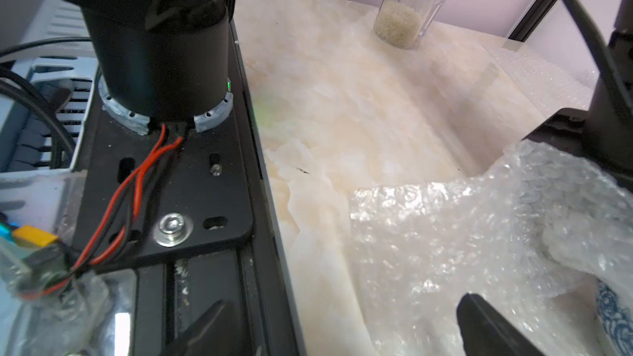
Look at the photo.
In gripper coordinates, the vertical delta from the gripper's pointing axis to the floral bowl located at column 631, row 345 is 6.1 cm down.
Laterally, the floral bowl located at column 631, row 345 lies away from the gripper tips by 15.4 cm to the right.
Counting only the direction the gripper points, the floral bowl located at column 631, row 345 is ahead of the jaw tips by 2.8 cm.
